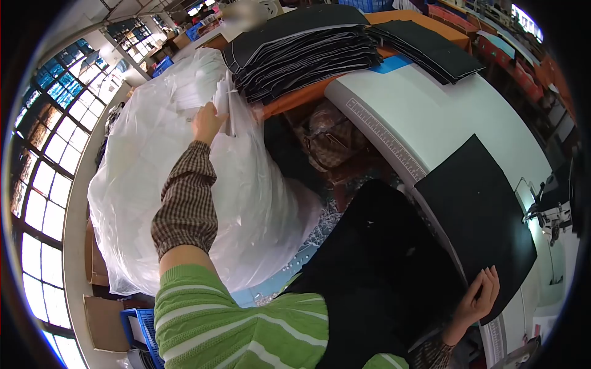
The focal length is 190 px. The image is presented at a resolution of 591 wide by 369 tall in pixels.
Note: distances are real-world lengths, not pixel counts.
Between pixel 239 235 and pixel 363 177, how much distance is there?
87.9cm

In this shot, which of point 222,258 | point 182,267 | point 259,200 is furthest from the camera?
point 259,200

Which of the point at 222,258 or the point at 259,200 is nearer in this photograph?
the point at 222,258

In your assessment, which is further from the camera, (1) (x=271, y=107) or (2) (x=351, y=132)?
(2) (x=351, y=132)

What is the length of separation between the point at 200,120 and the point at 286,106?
220 millimetres

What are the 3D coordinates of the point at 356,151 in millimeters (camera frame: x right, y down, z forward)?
(223, -147, 668)

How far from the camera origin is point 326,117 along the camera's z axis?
22.15 inches

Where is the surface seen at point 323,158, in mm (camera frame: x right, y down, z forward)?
(97, -115, 664)

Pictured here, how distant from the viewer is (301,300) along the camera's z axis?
0.26 m

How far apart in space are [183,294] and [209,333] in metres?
0.06

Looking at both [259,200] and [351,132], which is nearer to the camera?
[259,200]

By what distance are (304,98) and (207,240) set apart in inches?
15.97

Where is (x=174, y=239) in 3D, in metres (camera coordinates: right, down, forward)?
(-0.185, 0.073, 0.237)

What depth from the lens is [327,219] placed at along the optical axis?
1077mm

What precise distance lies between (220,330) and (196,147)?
336 millimetres

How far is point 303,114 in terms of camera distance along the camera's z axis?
650 mm

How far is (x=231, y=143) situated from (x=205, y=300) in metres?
0.36

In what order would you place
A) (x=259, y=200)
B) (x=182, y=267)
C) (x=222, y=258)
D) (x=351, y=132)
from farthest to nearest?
(x=351, y=132) → (x=259, y=200) → (x=222, y=258) → (x=182, y=267)

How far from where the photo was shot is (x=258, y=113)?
1.471 ft

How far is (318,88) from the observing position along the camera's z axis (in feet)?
1.46

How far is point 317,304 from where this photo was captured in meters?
0.24

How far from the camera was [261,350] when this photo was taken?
0.12 meters

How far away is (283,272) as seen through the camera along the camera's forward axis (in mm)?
1045
